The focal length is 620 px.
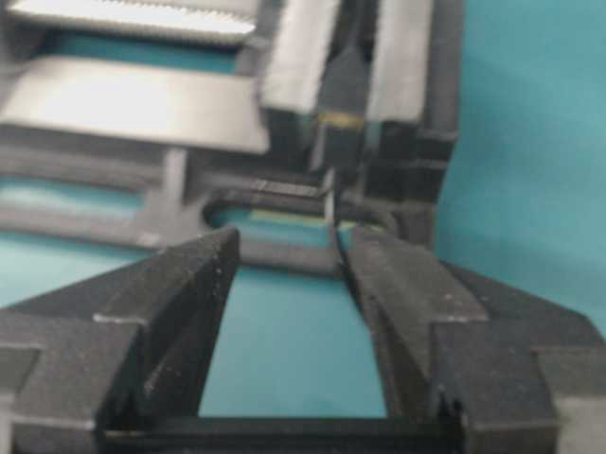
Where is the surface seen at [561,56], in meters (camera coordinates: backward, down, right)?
(-0.313, -0.092, 0.133)

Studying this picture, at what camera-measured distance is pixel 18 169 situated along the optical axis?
262 mm

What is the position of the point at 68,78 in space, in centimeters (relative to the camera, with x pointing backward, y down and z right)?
(-26.9, -6.9, -10.1)

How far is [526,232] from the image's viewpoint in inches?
9.79

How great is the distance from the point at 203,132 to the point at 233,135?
13mm

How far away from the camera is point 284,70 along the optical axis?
0.230 m

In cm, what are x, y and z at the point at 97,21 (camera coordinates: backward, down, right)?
(-27.4, -9.6, -9.0)

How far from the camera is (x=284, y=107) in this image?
0.221 metres

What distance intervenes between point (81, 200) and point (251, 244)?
0.277 feet

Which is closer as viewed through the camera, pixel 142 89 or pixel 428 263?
pixel 428 263

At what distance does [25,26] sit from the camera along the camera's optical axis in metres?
0.279

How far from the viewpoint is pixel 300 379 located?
8.87 inches

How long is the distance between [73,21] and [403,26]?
0.484ft

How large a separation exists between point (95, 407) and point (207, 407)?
0.154 metres

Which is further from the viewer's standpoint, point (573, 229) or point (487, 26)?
point (487, 26)

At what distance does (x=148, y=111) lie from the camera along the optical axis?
260 mm

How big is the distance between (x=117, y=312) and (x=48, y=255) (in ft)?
0.563

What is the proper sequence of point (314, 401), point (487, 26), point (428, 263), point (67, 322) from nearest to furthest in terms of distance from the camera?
1. point (67, 322)
2. point (428, 263)
3. point (314, 401)
4. point (487, 26)

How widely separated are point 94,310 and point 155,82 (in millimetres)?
198

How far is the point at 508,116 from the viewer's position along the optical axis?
0.940 feet

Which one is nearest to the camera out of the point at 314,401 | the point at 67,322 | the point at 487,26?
the point at 67,322

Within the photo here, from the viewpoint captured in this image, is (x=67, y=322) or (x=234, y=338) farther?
(x=234, y=338)

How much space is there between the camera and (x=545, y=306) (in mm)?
93
